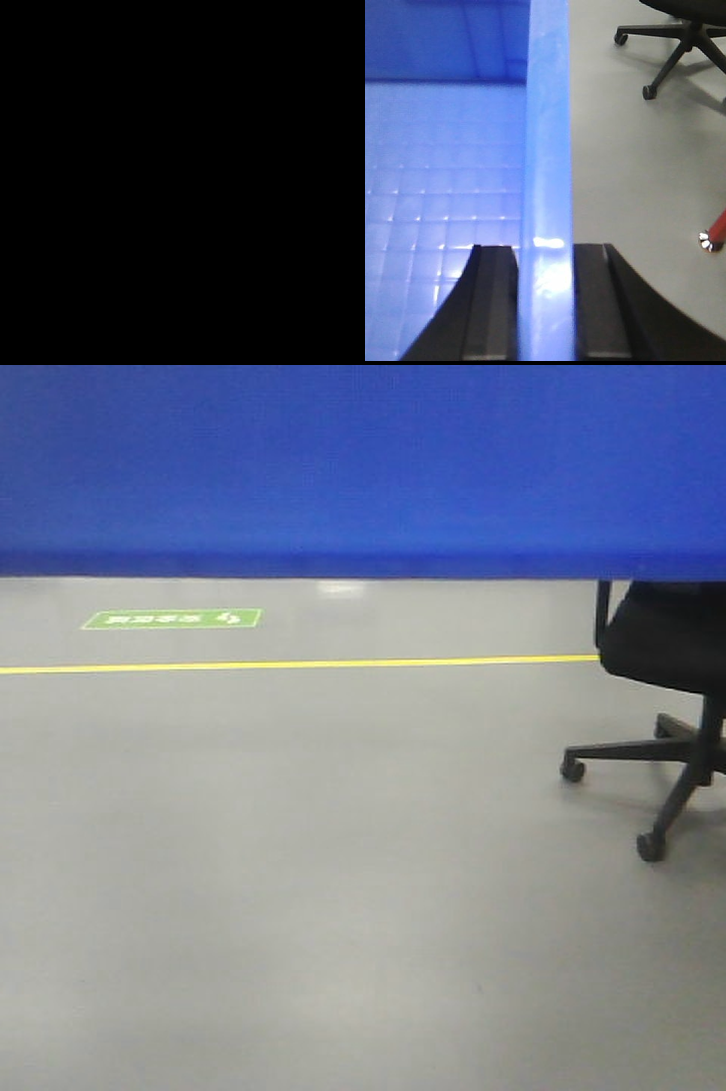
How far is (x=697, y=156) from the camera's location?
1418 mm

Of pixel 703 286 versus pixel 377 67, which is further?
pixel 703 286

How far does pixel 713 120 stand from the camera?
149.8 cm

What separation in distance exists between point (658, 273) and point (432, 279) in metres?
1.068

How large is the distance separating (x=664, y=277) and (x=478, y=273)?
1.215 metres

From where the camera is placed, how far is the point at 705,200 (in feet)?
4.348

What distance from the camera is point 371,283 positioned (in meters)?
0.260

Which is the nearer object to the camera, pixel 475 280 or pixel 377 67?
pixel 475 280

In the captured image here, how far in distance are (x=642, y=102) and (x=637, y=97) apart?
34 mm

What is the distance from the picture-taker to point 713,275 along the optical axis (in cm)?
119.9

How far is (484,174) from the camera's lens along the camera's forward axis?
296 mm

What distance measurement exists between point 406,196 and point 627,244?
1.083 m

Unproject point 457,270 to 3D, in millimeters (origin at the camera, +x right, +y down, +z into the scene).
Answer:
(-66, 67, 276)

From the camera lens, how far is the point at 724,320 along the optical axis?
114.0 centimetres

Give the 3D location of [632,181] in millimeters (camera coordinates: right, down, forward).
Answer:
(317, 5, 1368)

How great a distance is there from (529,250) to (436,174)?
0.181m

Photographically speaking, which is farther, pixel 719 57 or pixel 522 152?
pixel 719 57

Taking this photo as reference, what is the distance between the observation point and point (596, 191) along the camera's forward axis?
136.2 cm

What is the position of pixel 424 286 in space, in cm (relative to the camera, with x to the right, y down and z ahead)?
(-8.4, 7.4, 25.9)

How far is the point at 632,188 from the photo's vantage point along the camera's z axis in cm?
135.6

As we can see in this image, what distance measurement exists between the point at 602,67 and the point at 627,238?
0.818m

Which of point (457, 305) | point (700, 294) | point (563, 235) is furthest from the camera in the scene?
point (700, 294)

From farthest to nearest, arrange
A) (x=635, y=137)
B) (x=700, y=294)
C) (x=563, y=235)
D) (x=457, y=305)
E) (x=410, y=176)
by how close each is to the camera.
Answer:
(x=635, y=137) → (x=700, y=294) → (x=410, y=176) → (x=563, y=235) → (x=457, y=305)
